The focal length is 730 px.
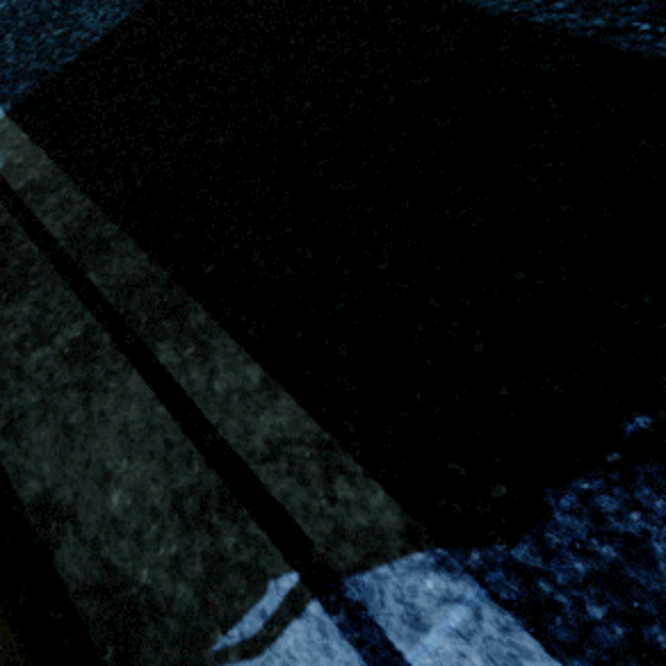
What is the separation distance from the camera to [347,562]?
1.63 meters

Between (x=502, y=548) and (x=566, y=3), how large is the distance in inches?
65.3

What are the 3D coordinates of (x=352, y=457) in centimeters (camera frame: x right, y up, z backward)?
(3, -27, -174)

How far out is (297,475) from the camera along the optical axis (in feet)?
5.74

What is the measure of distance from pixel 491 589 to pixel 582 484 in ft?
0.89

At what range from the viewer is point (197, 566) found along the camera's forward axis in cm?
170

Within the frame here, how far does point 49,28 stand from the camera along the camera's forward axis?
10.5 ft

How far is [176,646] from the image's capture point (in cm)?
163

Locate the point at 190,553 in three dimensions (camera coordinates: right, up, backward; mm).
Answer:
(-335, -488, -1715)

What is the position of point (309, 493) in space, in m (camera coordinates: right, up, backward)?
(-0.07, -0.35, -1.72)

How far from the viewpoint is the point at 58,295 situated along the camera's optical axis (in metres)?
2.24

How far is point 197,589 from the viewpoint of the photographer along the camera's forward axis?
1.67m

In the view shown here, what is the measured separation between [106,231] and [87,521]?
0.96 metres

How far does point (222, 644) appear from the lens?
5.26 ft

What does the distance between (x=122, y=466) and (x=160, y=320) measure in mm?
431

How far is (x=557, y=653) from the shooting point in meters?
1.48

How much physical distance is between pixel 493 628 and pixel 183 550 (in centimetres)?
65
